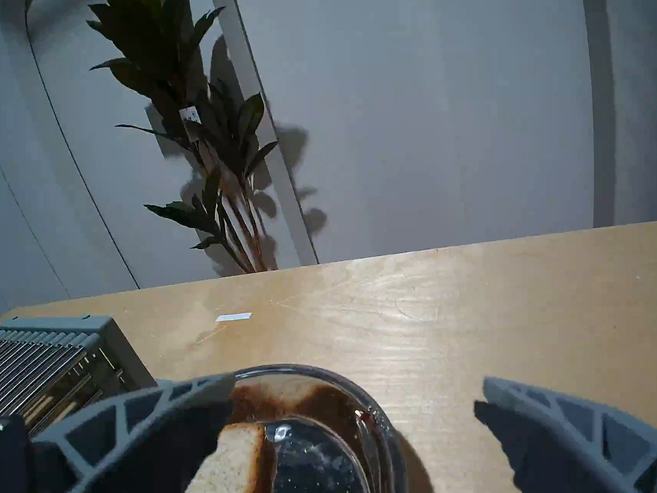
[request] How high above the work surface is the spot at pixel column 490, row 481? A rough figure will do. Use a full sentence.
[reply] The spot at pixel column 490, row 481 is 0 millimeters above the work surface.
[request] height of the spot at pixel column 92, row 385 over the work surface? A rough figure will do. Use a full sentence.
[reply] The spot at pixel column 92, row 385 is 58 millimeters above the work surface.
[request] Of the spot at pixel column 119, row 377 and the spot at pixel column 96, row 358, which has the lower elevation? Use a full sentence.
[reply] Of the spot at pixel column 119, row 377 and the spot at pixel column 96, row 358, the spot at pixel column 119, row 377 is lower.
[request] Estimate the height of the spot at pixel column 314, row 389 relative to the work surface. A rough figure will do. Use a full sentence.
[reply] The spot at pixel column 314, row 389 is 30 millimeters above the work surface.
